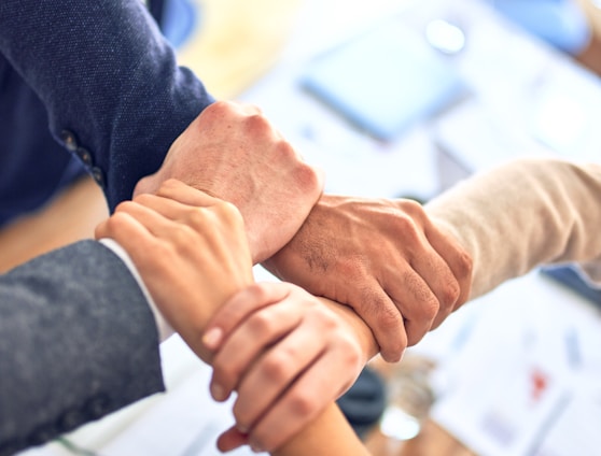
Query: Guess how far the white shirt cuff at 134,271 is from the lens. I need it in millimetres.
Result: 676
